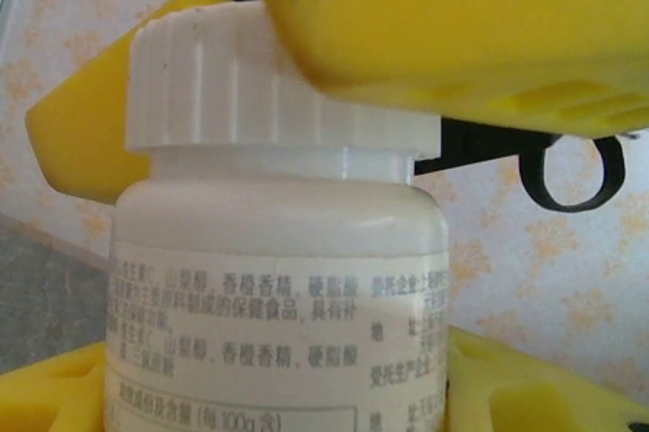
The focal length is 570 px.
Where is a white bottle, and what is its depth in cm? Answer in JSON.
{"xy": [277, 335], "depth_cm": 5.7}
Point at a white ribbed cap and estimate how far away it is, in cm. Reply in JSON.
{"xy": [214, 80], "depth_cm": 6.2}
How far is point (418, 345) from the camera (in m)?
0.063
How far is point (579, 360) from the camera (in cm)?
64.8
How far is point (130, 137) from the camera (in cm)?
6.8
